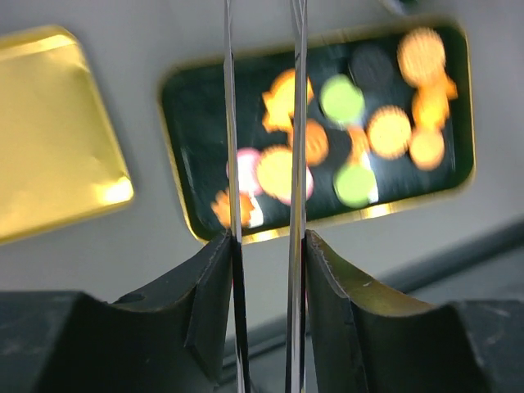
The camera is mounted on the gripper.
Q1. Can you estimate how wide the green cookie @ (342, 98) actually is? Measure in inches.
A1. ~1.8 in

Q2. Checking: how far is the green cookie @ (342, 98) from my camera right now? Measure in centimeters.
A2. ~32.7 cm

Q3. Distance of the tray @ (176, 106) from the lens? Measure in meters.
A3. ~0.320 m

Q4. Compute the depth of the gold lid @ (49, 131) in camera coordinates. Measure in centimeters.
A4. ~31.4 cm

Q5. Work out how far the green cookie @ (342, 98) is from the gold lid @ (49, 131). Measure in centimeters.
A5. ~29.6 cm

